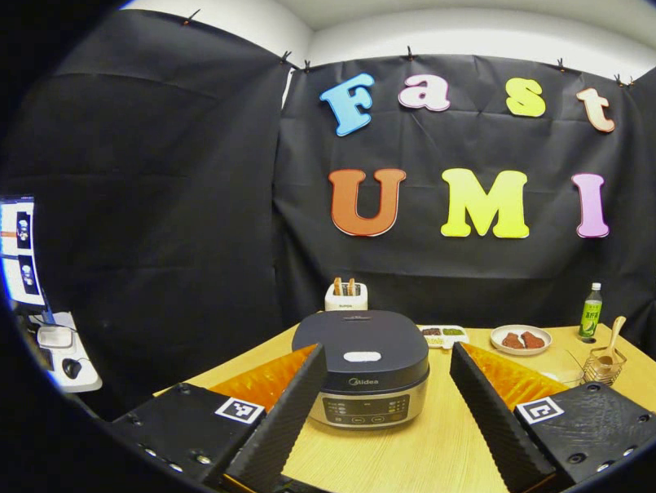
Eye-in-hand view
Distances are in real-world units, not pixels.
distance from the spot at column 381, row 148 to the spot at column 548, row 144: 69 cm
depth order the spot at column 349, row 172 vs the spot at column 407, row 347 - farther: the spot at column 349, row 172
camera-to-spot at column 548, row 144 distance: 66 cm
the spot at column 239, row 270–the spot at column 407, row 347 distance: 83 cm
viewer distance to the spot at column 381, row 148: 96 cm
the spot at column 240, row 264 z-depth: 102 cm
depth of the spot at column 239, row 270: 102 cm
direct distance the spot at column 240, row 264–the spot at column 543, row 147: 132 cm
